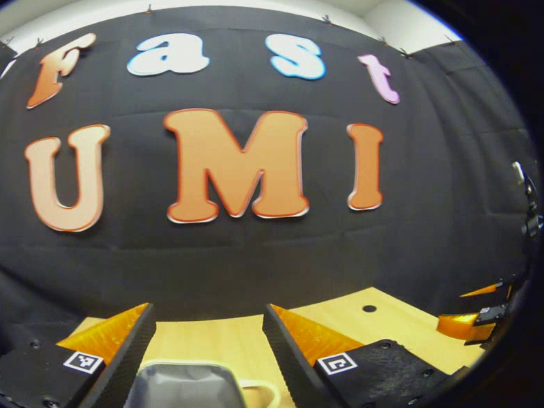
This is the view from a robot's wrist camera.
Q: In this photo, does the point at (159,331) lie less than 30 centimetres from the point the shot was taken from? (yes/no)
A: No.
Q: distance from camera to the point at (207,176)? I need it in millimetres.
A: Looks like 534 millimetres.
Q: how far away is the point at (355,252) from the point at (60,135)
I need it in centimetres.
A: About 103 centimetres.
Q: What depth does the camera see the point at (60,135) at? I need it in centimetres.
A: 37 centimetres from the camera.
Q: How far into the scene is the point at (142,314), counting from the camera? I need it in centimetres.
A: 10 centimetres or so.
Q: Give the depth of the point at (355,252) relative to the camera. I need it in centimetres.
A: I'd say 75 centimetres.
